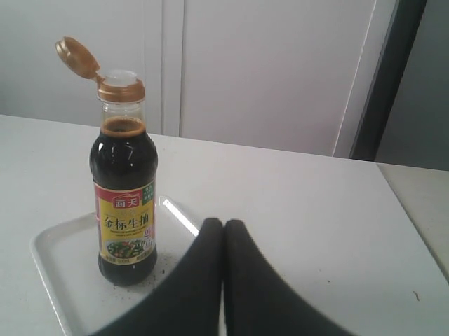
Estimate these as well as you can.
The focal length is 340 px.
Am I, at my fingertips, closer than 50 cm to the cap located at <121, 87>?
yes
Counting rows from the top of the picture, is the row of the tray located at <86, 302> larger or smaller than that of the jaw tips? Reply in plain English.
The row number is larger for the tray located at <86, 302>.
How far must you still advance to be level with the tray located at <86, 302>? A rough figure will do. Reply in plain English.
The along-axis distance from the fingertips to the tray located at <86, 302> works out to 20 cm.
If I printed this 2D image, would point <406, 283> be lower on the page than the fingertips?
Yes.
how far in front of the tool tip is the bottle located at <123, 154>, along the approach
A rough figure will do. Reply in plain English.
Along where the gripper points, the separation between its tips and the bottle located at <123, 154> is 20 cm.
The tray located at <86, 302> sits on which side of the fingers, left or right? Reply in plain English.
In this image, the tray located at <86, 302> sits on the gripper's left.
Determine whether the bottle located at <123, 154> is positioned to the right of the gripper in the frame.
no
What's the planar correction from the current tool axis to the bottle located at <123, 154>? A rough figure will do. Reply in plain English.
The sideways and vertical offset from the gripper's axis to the bottle located at <123, 154> is 9 cm left and 4 cm down.
